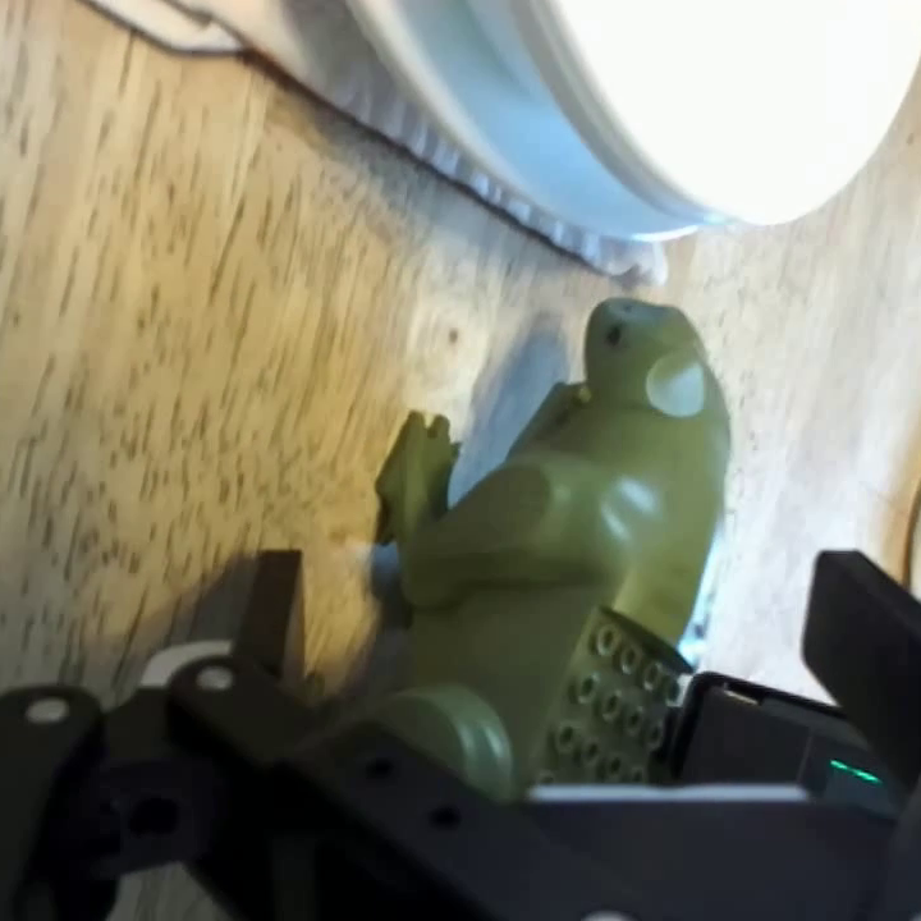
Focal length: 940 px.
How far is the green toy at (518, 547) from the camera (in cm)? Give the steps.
Physical size ≈ 5.8 cm
Endpoints: (397, 546), (711, 549)
Apparent size = √((711 − 397)² + (549 − 546)²) = 314 px
Depth = focal length × physical size ÷ apparent size = 940 × 5.8 ÷ 314 = 17.4 cm
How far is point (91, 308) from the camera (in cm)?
13.8
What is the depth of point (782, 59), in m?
0.158
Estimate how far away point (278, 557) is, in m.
0.150
